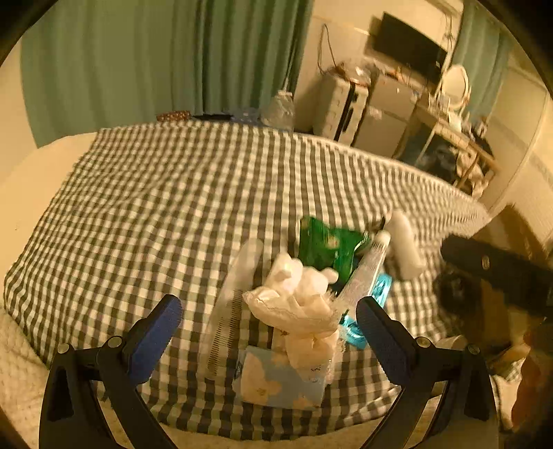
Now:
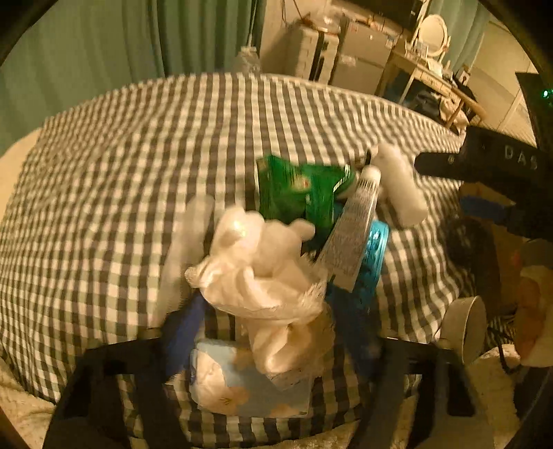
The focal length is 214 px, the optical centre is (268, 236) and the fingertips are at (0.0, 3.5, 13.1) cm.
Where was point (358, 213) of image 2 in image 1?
[369, 267]
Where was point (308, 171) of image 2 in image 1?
[338, 234]
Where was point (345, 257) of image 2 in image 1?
[357, 297]
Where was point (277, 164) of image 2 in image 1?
[316, 225]
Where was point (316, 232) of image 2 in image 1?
[338, 278]
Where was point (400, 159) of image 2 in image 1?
[408, 226]
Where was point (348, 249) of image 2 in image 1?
[359, 292]
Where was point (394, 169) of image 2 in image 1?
[402, 234]
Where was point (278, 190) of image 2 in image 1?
[314, 245]
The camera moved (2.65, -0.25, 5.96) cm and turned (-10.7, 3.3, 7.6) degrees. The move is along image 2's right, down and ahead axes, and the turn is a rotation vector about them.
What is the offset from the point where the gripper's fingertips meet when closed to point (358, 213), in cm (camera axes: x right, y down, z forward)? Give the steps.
In image 1: (369, 267)
Lens distortion: small
Without the rotation = (369, 267) rotated by (10.7, -3.3, -7.6) degrees = (354, 214)
Shift in x = 354 - 358 = -4 px, too small to triangulate
Depth by eye ≈ 15.4 cm
Right of the camera ≈ 6.9 cm
Down from the camera ≈ -1.8 cm
From the fingertips = (right, down, depth) - fingertips = (6.9, -1.8, 15.4) - (0.0, 3.5, 13.1) = (6.9, -5.3, 2.3) cm
Between the fingers? no
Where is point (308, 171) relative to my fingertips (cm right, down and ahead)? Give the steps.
In image 1: (338, 234)
Lens distortion: too large to triangulate
Depth by eye ≈ 15.2 cm
Right of the camera ≈ 2.9 cm
Down from the camera ≈ -4.8 cm
From the fingertips = (right, down, depth) - fingertips = (2.9, -4.8, 15.2) - (0.0, 3.5, 13.1) = (2.9, -8.3, 2.1) cm
Between the fingers? no
